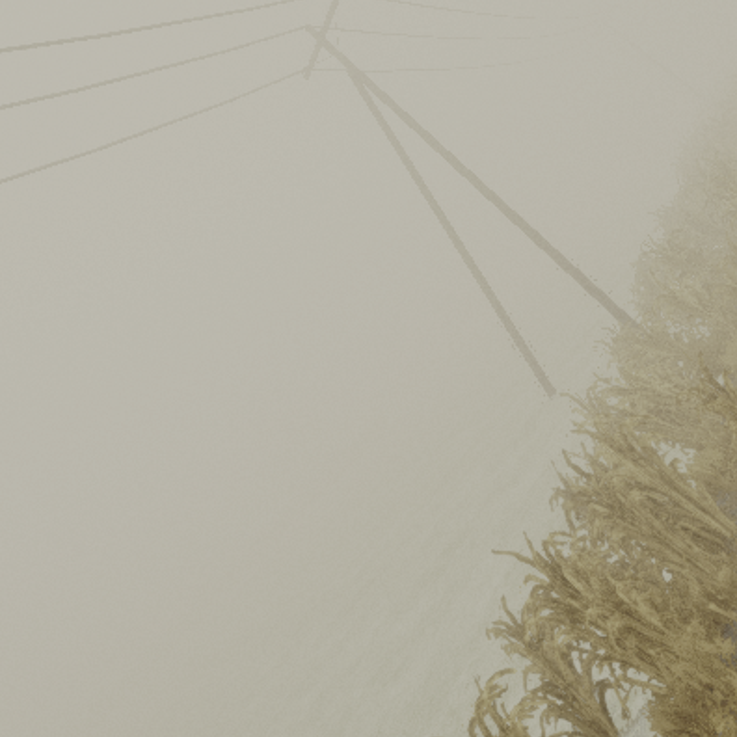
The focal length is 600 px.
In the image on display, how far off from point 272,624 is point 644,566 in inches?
1013

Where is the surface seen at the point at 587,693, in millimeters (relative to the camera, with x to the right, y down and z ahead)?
(2161, 3104, 6115)

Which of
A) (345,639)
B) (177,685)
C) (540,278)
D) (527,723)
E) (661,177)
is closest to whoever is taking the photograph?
(527,723)

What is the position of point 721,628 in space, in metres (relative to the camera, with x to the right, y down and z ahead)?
(3.28, 2.35, 5.62)

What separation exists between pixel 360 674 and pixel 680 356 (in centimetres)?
1081

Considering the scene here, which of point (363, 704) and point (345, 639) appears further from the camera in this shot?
point (345, 639)

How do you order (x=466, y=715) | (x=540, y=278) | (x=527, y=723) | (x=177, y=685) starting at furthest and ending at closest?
(x=540, y=278) > (x=177, y=685) > (x=466, y=715) > (x=527, y=723)

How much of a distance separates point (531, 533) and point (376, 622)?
620 cm

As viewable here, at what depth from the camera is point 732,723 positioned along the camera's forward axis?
12.9 ft

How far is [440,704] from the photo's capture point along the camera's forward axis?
431 inches

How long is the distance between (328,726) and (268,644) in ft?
42.2

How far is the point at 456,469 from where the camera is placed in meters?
23.7

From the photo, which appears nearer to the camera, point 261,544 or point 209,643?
point 209,643

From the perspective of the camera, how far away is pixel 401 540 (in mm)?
22040
